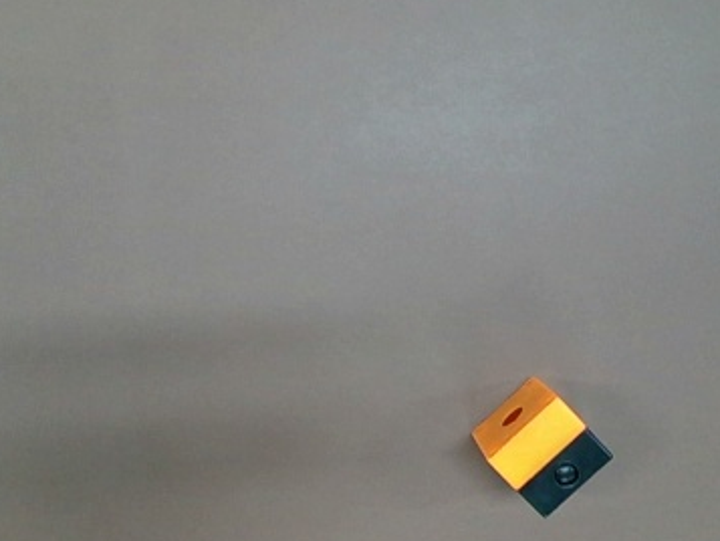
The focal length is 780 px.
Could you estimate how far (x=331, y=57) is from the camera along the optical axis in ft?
2.024

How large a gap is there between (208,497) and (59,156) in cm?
30.5

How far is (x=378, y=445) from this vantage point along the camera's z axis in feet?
2.129

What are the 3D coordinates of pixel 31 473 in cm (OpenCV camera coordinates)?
(-27.7, 17.1, 64.3)

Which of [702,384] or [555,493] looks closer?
[555,493]

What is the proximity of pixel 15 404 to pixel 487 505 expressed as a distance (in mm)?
405

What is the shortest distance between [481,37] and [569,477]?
0.344 m

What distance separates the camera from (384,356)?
25.25 inches

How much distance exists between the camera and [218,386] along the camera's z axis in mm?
640

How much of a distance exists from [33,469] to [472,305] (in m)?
0.392

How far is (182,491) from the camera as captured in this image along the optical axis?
2.126 feet

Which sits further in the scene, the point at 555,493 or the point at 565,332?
the point at 565,332

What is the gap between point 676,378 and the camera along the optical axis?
65.0cm

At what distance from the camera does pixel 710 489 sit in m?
0.660

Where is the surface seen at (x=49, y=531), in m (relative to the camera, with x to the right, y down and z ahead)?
(-0.265, 0.223, 0.648)

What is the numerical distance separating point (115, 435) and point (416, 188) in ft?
1.052

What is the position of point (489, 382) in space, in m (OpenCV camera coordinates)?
(0.107, 0.093, 0.646)

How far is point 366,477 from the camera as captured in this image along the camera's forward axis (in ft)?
2.137

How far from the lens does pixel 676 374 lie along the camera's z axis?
64.9 cm

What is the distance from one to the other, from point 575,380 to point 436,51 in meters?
0.289
